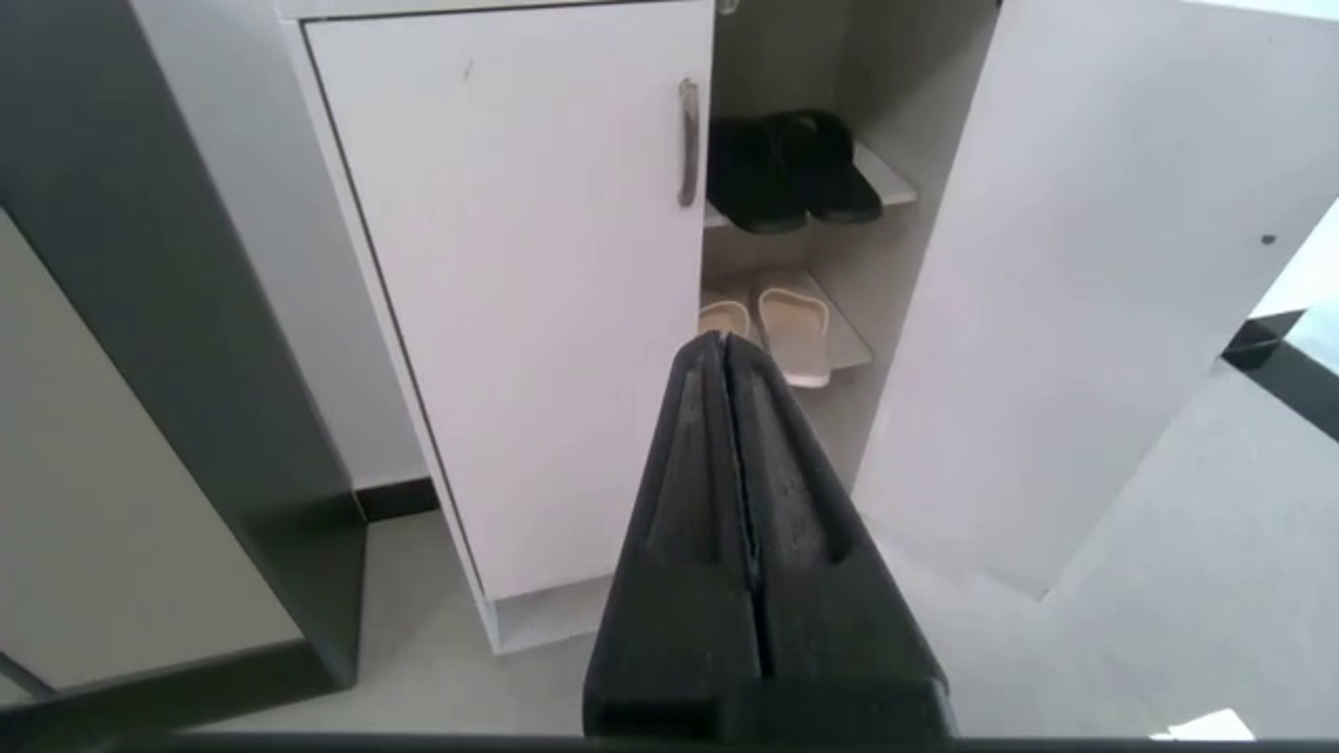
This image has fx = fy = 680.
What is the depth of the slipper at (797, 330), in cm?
79.9
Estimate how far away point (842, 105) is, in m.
0.757
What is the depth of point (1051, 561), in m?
0.754
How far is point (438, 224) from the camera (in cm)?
47.4
